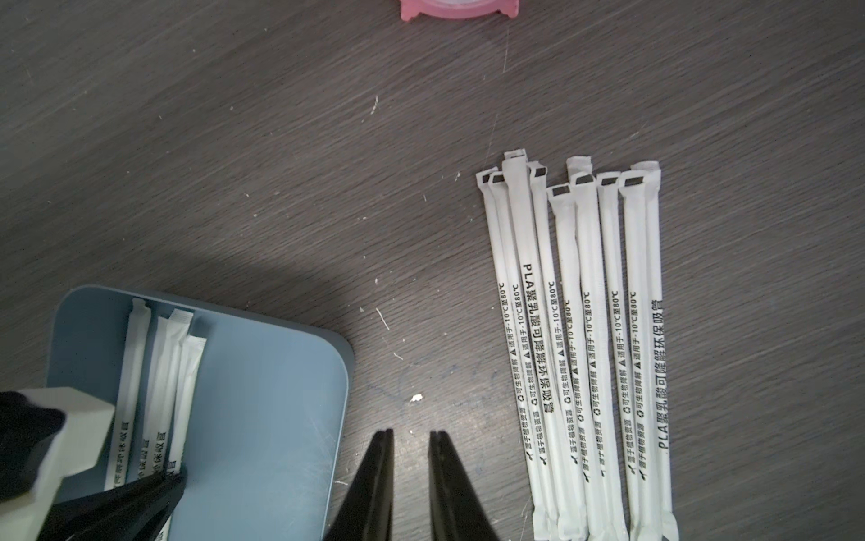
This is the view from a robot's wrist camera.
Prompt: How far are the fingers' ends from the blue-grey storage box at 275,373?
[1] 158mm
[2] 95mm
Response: [1] 158mm

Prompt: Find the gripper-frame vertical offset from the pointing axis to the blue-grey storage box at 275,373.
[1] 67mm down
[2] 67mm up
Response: [1] 67mm down

